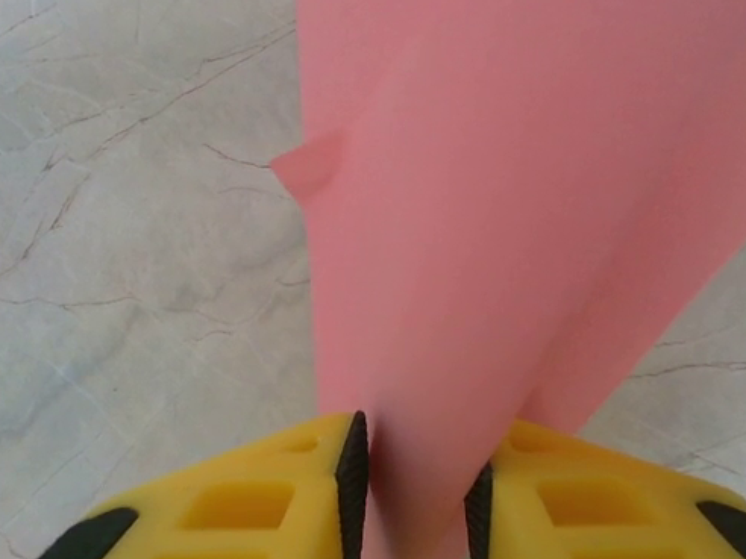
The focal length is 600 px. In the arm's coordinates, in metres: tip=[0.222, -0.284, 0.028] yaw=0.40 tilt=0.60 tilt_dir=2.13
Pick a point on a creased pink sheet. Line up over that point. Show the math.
Creased pink sheet: at (579, 62)
Where the gripper would land: (413, 445)
Error right in the image ≈ 0.029 m
Error up in the image ≈ 0.065 m
Image right, in the arm's axes = (cos(yaw), sin(yaw)) = (cos(0.40), sin(0.40)) = (0.921, 0.389)
Image up, in the arm's axes = (-sin(yaw), cos(yaw)) = (-0.389, 0.921)
Move = error right × image right + error up × image up = 0.029 × (0.921, 0.389) + 0.065 × (-0.389, 0.921) = (0.001, 0.071) m
Goal = tip + move = (0.222, -0.284) + (0.001, 0.071) = (0.223, -0.213) m
Distance to move = √(0.001² + 0.071²) = 0.071 m
Lined up already (within 0.02 m)? 0.071 ≥ 0.02, so no
